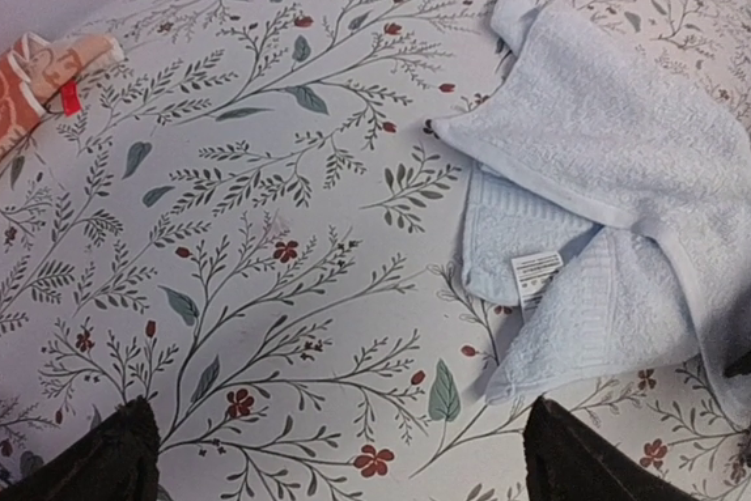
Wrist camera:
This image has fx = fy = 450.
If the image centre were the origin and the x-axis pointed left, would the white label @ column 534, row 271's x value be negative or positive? negative
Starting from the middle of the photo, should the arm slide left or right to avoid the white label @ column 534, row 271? left
